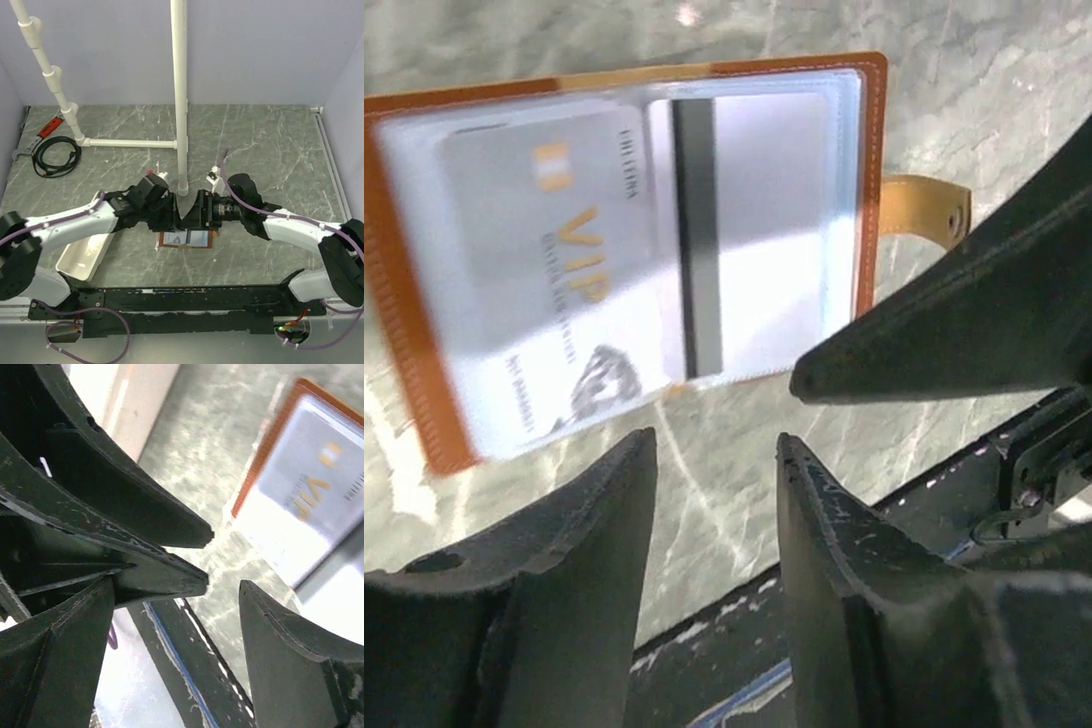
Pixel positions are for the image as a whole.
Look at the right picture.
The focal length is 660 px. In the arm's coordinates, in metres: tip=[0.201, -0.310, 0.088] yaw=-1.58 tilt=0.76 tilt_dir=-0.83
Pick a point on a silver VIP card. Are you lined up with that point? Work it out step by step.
Silver VIP card: pixel (542, 260)
Spot straight below the gripper: (604, 357)
Offset right in the picture ≈ -0.016 m
Offset up in the picture ≈ 0.033 m
Picture right, in the arm's axes = (cos(yaw), sin(yaw)) = (cos(-1.58), sin(-1.58)) = (-0.009, -1.000)
Picture up, in the arm's axes = (-sin(yaw), cos(yaw)) = (1.000, -0.009)
Move = offset right × picture right + offset up × picture up = -0.016 × (-0.009, -1.000) + 0.033 × (1.000, -0.009) = (0.033, 0.016) m
Target = tip + move = (0.201, -0.310) + (0.033, 0.016) = (0.234, -0.294) m
Length of the move = √(0.033² + 0.016²) = 0.037 m
Lined up (within 0.02 m)? 0.037 ≥ 0.02, so no
